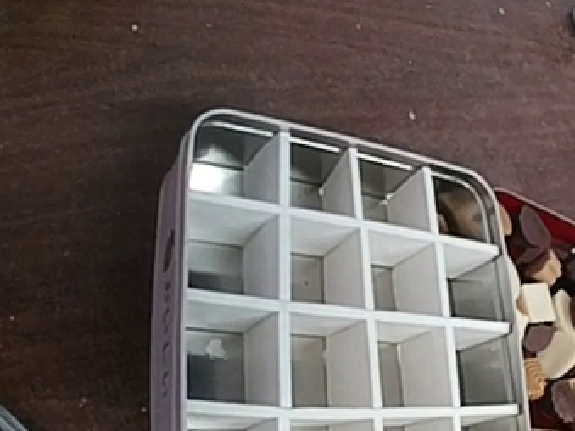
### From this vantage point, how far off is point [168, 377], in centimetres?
22.3 centimetres

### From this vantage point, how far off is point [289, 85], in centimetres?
36.4 centimetres

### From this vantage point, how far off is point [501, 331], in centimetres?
29.0 centimetres

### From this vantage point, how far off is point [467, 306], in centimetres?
31.6 centimetres

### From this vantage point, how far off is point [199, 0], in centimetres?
36.2 centimetres

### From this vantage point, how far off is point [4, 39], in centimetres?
29.2 centimetres

